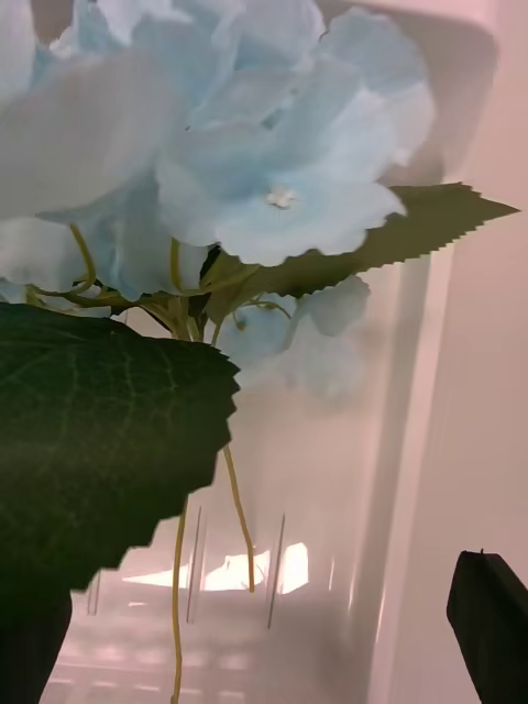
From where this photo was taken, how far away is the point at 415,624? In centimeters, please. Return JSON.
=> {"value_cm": 28.2}
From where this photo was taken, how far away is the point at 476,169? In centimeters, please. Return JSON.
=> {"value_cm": 26.7}
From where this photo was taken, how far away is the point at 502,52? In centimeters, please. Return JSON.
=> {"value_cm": 26.2}
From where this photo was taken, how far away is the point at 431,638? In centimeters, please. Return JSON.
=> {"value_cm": 28.3}
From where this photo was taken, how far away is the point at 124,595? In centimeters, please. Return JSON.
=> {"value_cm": 26.5}
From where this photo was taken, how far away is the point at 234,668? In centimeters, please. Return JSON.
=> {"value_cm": 26.7}
